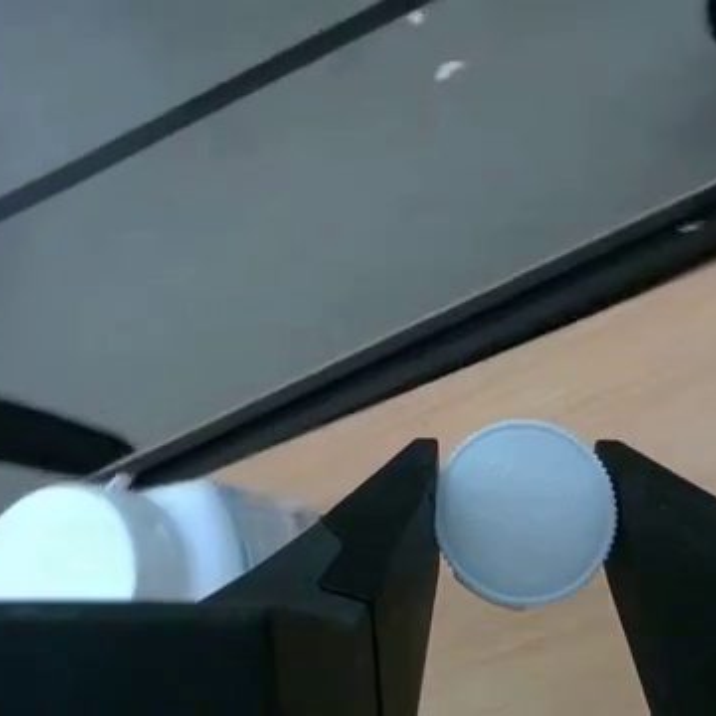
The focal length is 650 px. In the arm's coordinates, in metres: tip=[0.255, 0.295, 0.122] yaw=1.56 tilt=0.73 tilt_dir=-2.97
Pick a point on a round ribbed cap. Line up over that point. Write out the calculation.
Round ribbed cap: at (524, 512)
Where the gripper would land: (514, 477)
Offset right in the image ≈ 0.003 m
Offset up in the image ≈ -0.009 m
Image right, in the arm's axes = (cos(yaw), sin(yaw)) = (cos(1.56), sin(1.56)) = (0.011, 1.000)
Image up, in the arm's axes = (-sin(yaw), cos(yaw)) = (-1.000, 0.011)
Move = offset right * image right + offset up * image up = 0.003 * (0.011, 1.000) + (-0.009) * (-1.000, 0.011) = (0.009, 0.003) m
New position = tip + move = (0.255, 0.295) + (0.009, 0.003) = (0.264, 0.298) m
Distance to move = sqrt(0.009^2 + 0.003^2) = 0.009 m
Lined up to begin with (within 0.02 m)? 0.009 < 0.02, so yes
